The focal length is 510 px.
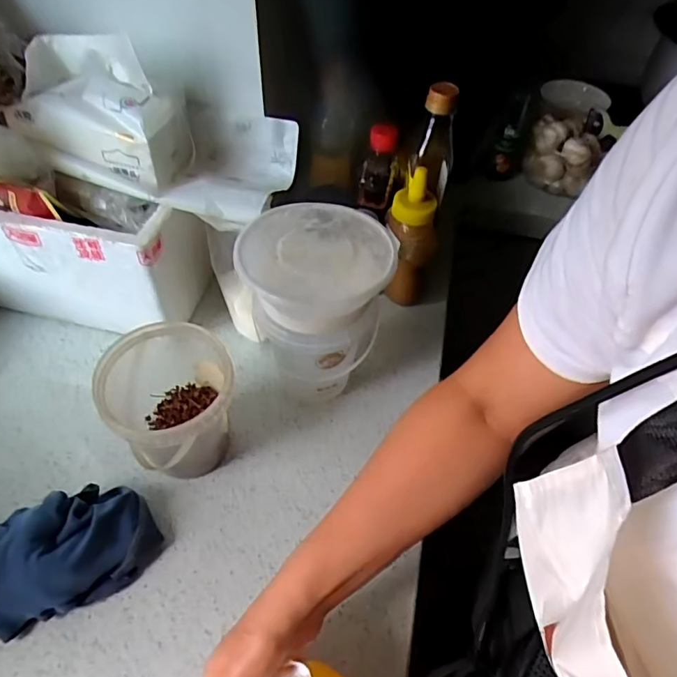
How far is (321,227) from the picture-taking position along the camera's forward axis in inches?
19.32

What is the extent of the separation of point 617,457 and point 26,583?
46.4 centimetres

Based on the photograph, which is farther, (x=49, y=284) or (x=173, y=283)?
(x=173, y=283)

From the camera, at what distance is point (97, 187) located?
0.545 meters

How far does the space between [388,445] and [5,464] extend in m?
0.417

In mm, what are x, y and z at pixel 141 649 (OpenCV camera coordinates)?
(-170, 269, 434)

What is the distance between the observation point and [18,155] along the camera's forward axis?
1.644ft

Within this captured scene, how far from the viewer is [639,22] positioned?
44.36 inches

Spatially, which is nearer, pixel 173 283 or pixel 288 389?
pixel 288 389

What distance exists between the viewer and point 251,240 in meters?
0.469

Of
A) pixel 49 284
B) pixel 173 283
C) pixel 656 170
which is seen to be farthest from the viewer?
pixel 173 283

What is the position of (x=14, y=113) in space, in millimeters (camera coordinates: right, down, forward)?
(-320, -221, 504)

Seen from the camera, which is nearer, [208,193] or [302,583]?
[302,583]

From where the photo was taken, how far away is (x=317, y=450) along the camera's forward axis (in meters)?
0.558

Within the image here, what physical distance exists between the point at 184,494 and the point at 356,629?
211mm

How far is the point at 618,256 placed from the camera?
0.209 metres

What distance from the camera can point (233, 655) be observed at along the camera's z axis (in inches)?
13.57

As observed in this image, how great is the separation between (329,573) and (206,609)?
17.1 centimetres

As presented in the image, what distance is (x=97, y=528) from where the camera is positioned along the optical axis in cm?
45.0

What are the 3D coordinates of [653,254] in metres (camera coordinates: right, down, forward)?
(0.118, -0.031, 0.194)

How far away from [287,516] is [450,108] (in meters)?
0.472

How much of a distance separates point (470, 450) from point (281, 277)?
20.9 cm

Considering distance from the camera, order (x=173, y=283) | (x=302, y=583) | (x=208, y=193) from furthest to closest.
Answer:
(x=173, y=283) > (x=208, y=193) > (x=302, y=583)
